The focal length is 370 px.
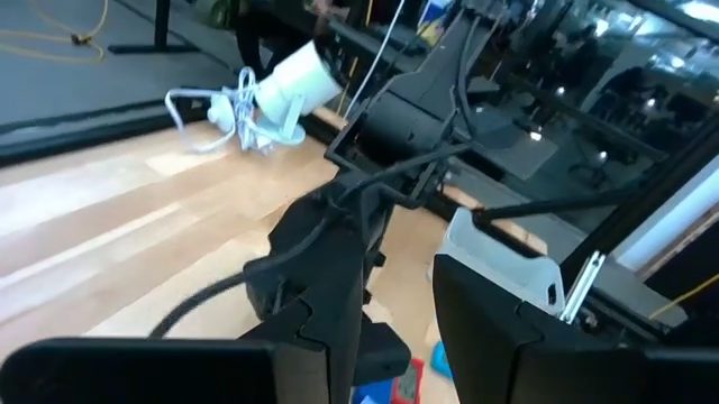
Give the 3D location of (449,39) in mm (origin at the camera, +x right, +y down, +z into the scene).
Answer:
(81, -154, 336)

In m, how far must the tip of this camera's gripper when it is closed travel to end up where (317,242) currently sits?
0.13

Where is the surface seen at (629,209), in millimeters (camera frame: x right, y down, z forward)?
(437, 6, 590)

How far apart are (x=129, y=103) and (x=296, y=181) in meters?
2.00

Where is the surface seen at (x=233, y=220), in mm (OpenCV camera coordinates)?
(-182, 21, 509)

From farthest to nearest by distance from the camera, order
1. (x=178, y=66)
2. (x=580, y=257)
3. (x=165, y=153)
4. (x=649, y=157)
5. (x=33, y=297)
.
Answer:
(x=649, y=157)
(x=178, y=66)
(x=580, y=257)
(x=165, y=153)
(x=33, y=297)

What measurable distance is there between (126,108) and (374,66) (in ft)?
5.59

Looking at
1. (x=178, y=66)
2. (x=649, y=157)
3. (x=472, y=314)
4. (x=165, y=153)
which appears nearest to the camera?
(x=472, y=314)

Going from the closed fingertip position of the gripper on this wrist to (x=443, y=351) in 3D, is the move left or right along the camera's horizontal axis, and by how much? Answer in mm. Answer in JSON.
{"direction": "right", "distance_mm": 92}

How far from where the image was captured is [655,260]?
9.485ft

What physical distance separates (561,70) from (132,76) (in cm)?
334.4

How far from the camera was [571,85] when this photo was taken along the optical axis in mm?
3136

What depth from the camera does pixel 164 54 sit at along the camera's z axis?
2.82 meters

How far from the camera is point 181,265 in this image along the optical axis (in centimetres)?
41.8

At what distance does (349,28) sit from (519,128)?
0.73 m

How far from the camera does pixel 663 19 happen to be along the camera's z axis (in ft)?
9.05

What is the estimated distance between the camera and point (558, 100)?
10.559 feet

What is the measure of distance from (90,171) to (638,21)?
12.252 feet

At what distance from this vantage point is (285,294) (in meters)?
0.26

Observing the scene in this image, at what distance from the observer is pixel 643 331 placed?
2.251 ft

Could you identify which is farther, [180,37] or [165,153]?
[180,37]

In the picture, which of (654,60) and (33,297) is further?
(654,60)

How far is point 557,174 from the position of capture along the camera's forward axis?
336.5 centimetres

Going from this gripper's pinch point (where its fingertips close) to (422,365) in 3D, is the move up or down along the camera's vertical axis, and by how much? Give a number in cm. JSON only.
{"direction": "down", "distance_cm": 17.3}

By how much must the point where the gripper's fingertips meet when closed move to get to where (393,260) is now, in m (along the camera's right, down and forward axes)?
(0.039, 0.070, 0.474)

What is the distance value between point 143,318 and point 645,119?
375.5 cm

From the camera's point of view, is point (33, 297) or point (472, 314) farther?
point (33, 297)
